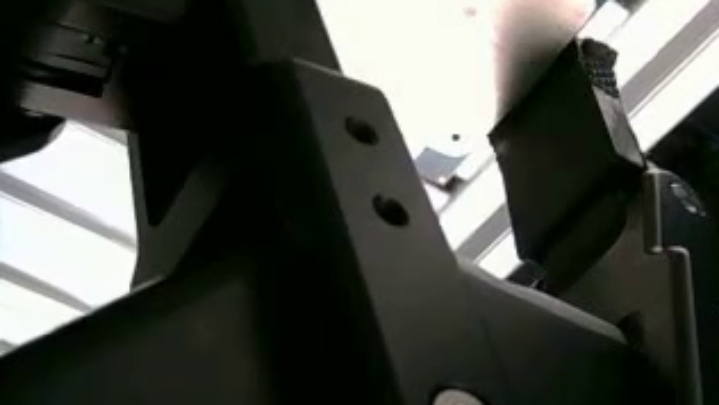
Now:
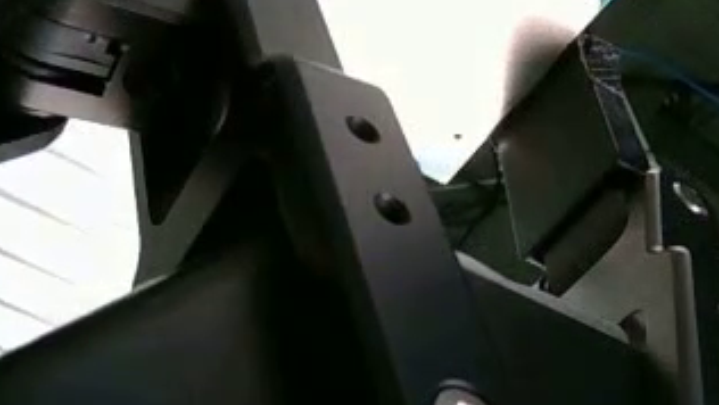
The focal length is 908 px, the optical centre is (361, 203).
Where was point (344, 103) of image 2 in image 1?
moved
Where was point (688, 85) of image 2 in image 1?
[704, 133]
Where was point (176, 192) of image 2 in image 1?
on the gripper
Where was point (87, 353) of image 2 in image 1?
on the gripper
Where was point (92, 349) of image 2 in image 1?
on the gripper
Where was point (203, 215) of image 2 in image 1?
on the gripper
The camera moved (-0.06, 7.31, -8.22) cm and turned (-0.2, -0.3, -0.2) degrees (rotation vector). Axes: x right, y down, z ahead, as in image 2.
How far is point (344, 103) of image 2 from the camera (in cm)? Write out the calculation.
Match in image 1: it moved, so can't triangulate
Depth ≈ 9.4 cm
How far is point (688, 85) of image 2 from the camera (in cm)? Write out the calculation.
Match in image 1: (704, 133)
Lens distortion: small
With the camera's turn undone = (704, 133) rotated by (0.2, 0.3, 0.2) degrees = (710, 131)
Disparity in y = 131 - 85 = 46 px
Pixels from centre = 131 - 203 = -72 px
Depth = (focal length * move down - pixels from centre * move ahead) / disparity = (908 * 7.31 - (-72) * (-8.22)) / 46 = (6637.48 - 591.84) / 46 = 6045.64 / 46 = 131.4 cm
